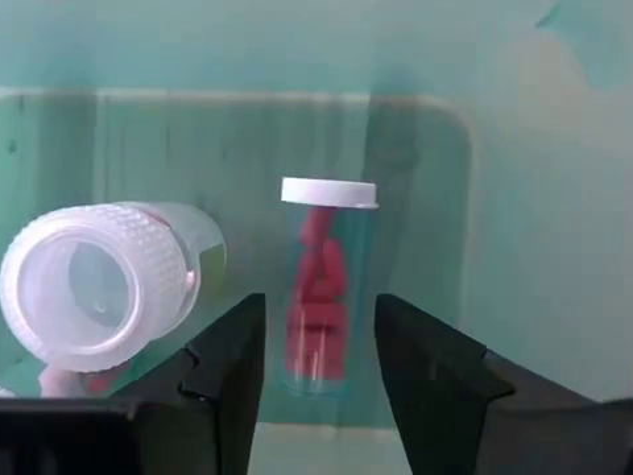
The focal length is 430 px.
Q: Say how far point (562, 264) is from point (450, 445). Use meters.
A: Roughly 0.105 meters.
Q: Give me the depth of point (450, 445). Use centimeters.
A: It's about 6.9 centimeters away.
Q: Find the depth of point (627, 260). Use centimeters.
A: Depth: 15.1 centimeters.
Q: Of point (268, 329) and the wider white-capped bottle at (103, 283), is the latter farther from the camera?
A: No.
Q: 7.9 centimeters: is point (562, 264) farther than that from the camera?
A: Yes.
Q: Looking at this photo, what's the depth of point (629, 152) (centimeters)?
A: Somewhere near 14.7 centimeters.
